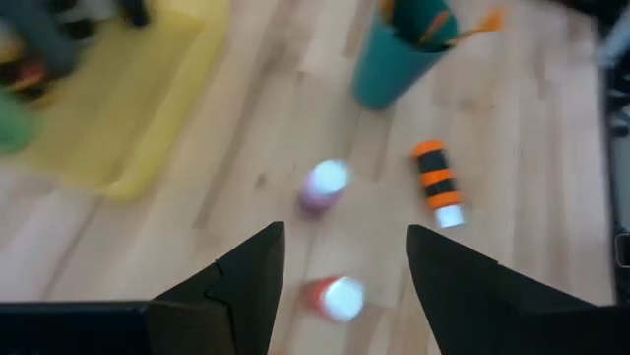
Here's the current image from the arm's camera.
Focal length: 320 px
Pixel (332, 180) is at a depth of 247 mm.
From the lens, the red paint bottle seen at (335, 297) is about 221 mm away.
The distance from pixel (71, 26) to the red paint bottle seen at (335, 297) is 363 mm.
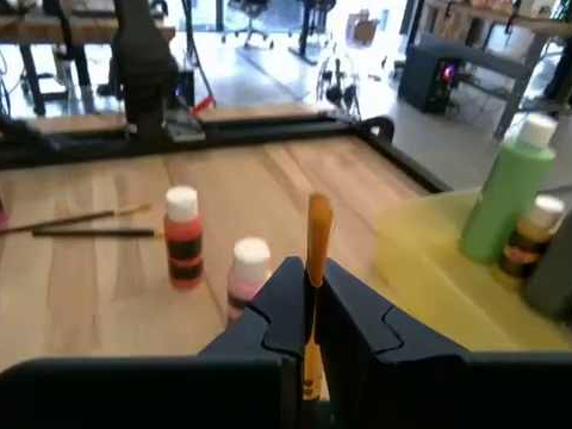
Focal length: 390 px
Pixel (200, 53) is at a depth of 4174 mm.
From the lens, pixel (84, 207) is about 461 mm away.
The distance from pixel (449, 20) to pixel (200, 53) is 2495 mm.
